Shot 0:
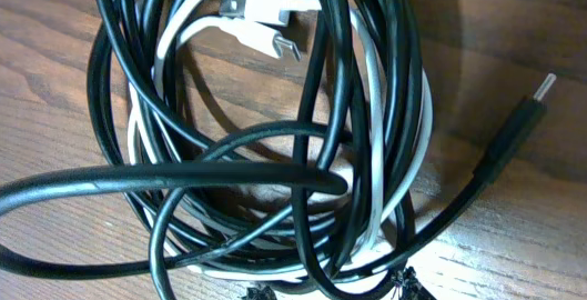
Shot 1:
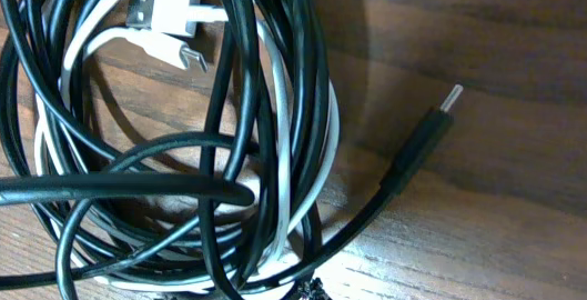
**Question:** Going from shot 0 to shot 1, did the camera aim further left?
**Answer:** no

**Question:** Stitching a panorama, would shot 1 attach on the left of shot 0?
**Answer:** no

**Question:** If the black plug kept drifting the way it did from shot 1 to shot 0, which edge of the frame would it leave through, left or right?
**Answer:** right

